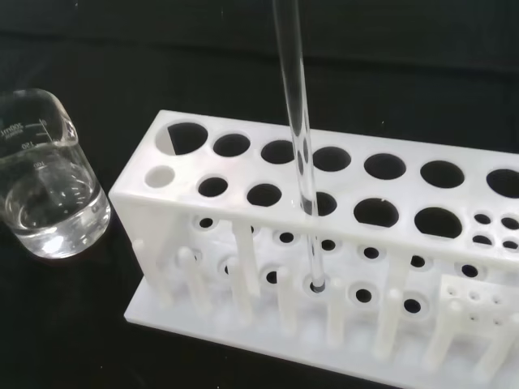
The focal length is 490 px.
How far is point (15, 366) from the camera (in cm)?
29.8
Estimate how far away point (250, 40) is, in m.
0.507
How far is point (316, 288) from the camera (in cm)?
30.6
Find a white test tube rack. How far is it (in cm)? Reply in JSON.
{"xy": [415, 311], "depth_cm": 29.5}
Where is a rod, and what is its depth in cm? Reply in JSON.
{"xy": [300, 127], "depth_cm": 20.1}
